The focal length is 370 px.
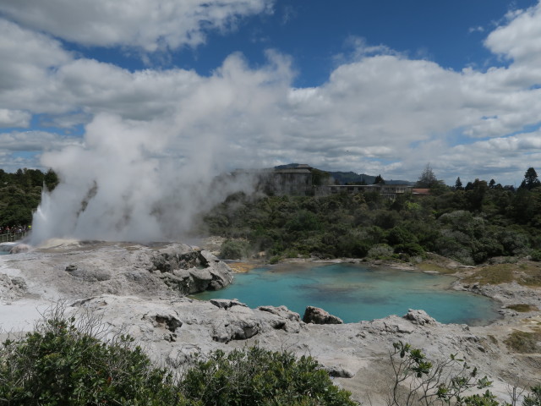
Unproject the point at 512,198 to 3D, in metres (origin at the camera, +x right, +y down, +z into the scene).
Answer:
(27.46, -0.53, 41.66)

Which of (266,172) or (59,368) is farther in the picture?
(266,172)

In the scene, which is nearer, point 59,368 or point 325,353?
point 59,368

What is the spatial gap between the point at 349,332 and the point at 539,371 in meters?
6.01

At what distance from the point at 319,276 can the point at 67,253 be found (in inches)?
654

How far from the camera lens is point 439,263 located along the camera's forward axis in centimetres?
3011

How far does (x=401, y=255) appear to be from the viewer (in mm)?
31672

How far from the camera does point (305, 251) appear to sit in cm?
3484

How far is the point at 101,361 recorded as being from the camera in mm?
5324

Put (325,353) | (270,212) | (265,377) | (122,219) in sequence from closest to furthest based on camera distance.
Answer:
(265,377) < (325,353) < (122,219) < (270,212)

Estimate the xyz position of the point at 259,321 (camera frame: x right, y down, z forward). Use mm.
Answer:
(-424, 4415, 13656)

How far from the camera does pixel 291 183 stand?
6769 cm

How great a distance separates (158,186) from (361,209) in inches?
915

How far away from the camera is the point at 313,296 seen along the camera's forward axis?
69.9 ft

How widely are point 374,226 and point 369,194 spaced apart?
1520cm

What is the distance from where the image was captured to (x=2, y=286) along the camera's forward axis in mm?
15344

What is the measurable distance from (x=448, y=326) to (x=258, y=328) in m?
7.84

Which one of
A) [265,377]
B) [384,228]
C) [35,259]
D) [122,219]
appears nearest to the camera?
[265,377]

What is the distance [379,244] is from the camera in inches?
1308

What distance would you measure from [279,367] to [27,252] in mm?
23140

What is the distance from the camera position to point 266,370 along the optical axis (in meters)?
6.00

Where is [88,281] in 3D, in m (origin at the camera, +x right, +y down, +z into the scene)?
(-9.02, 3.87, 18.19)

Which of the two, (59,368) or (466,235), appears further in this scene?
(466,235)
